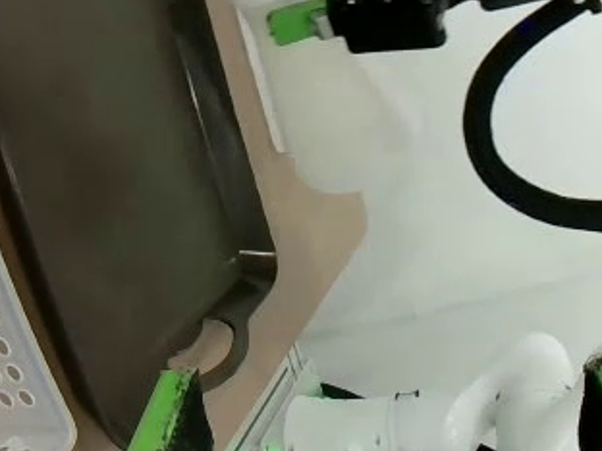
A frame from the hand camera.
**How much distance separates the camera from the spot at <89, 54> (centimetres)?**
about 44.6cm

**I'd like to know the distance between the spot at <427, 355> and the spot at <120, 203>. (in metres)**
about 1.675m

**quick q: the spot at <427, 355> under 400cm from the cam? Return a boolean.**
true

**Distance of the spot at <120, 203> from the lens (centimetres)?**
about 45.4cm

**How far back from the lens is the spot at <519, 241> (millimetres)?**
about 1818mm

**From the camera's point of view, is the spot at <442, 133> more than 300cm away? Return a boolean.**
false

